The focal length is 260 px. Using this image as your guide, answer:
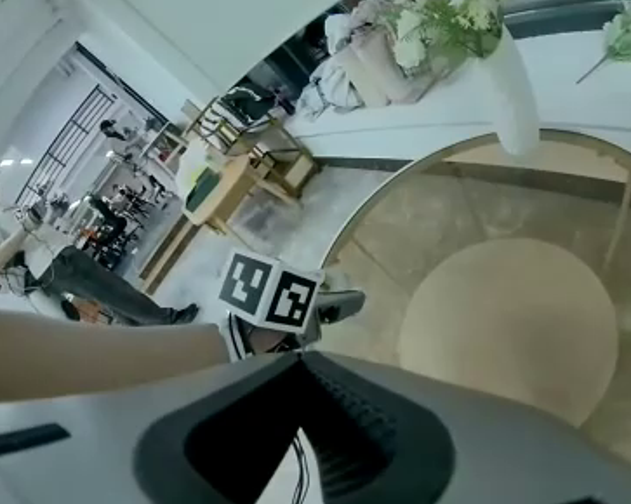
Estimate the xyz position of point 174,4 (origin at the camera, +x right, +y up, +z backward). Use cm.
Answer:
(-90.7, 159.3, -112.9)

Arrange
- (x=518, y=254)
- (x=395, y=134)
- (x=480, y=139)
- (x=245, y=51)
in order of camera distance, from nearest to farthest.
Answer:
(x=480, y=139) → (x=518, y=254) → (x=395, y=134) → (x=245, y=51)

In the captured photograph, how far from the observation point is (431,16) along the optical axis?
0.209 metres

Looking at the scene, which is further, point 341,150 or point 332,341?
point 341,150

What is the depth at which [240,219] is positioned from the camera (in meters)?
2.221

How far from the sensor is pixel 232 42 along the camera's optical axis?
1284 millimetres

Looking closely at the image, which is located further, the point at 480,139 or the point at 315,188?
the point at 315,188

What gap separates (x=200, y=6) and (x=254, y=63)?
1.605 feet

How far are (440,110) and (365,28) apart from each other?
0.348 m

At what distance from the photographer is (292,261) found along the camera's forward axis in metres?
1.433

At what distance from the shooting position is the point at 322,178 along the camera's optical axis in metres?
1.692

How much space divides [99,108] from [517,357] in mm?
6323

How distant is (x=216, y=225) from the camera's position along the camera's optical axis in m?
1.378

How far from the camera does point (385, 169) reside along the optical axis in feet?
4.219

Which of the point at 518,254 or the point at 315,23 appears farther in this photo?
the point at 315,23

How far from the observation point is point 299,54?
1.404 meters

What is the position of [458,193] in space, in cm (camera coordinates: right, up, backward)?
(31.5, 12.3, -53.3)

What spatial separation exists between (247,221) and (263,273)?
1.941 meters

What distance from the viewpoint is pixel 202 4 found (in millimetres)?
1042

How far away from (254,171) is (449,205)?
112.4cm

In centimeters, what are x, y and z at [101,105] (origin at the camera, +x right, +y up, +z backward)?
(-414.8, 276.7, -369.3)

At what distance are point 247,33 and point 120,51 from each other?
2022 mm

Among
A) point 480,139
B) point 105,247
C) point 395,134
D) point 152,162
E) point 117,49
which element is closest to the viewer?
point 480,139
